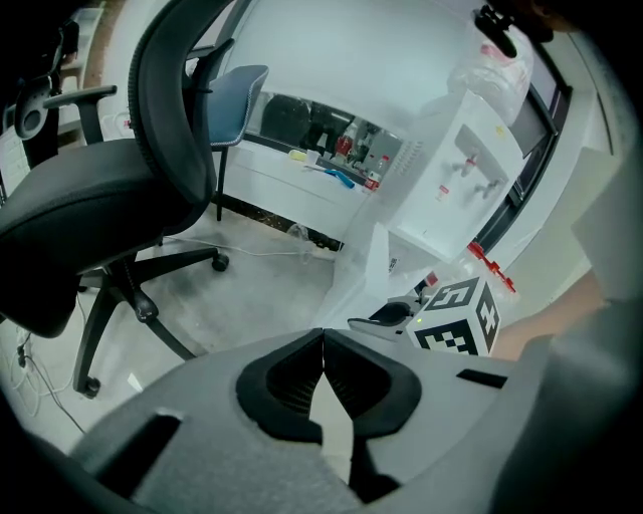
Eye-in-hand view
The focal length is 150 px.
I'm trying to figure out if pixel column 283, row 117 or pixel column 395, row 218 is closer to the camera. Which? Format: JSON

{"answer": "pixel column 395, row 218"}

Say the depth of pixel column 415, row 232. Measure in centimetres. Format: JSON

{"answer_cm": 42.6}

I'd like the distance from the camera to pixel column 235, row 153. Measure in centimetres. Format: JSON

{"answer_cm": 64.9}

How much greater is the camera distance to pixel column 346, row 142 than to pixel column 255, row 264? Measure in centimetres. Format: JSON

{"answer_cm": 38.1}

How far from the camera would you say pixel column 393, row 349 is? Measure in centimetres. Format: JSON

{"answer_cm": 6.7}

